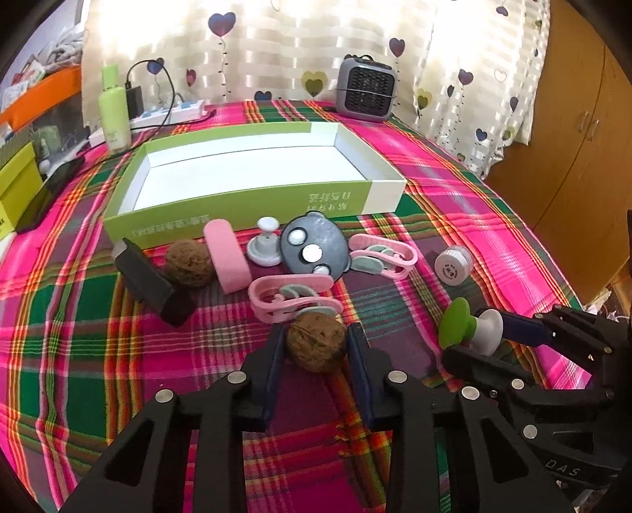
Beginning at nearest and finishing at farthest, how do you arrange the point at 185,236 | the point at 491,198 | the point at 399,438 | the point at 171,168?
the point at 399,438, the point at 185,236, the point at 171,168, the point at 491,198

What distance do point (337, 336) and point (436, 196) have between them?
0.729 feet

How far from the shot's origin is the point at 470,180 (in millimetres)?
321

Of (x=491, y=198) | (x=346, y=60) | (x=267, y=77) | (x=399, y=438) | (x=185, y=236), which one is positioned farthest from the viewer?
(x=267, y=77)

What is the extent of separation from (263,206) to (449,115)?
2.807 feet

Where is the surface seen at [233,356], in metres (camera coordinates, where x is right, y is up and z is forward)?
(-0.042, -0.051, 0.112)

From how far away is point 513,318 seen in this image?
0.113 metres

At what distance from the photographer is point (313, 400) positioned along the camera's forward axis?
10.3cm

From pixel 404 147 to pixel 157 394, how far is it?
42.2 centimetres

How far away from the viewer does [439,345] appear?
0.130 m

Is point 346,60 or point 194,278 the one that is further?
point 346,60

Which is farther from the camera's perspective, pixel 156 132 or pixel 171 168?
pixel 156 132

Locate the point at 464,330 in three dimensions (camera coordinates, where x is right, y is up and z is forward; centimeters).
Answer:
(8.1, -4.0, 11.1)

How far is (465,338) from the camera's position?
115 millimetres

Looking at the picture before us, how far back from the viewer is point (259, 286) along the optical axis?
0.126 meters

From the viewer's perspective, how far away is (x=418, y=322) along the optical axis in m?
0.140

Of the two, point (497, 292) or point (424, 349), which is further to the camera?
point (497, 292)

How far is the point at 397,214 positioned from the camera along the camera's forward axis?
8.40 inches

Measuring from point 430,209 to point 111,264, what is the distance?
291 mm

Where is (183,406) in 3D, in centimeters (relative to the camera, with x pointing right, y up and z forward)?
(-4.3, -4.8, 6.0)

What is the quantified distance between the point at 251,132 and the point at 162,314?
22.5 centimetres

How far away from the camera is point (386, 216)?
8.20 inches

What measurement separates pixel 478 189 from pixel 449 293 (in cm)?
24.3
